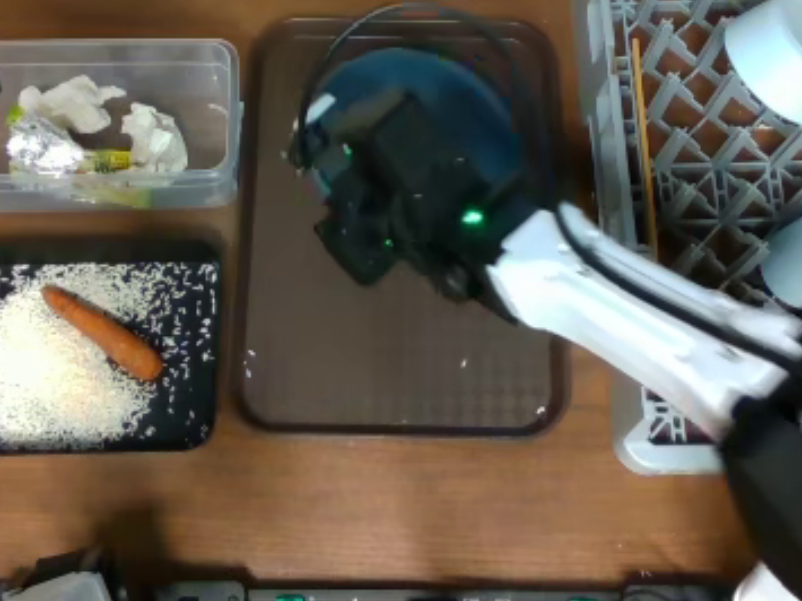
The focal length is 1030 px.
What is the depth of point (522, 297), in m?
0.591
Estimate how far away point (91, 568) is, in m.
0.692
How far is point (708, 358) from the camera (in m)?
0.485
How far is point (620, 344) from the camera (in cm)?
53.3
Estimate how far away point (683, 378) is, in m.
0.490
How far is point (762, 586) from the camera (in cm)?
61.4
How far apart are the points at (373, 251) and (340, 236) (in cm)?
3.2
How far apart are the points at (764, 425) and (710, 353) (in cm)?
5.0
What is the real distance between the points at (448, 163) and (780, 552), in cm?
29.8
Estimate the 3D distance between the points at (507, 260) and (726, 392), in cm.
15.8
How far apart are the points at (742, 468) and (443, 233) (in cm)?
24.1
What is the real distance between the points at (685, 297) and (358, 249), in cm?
30.7
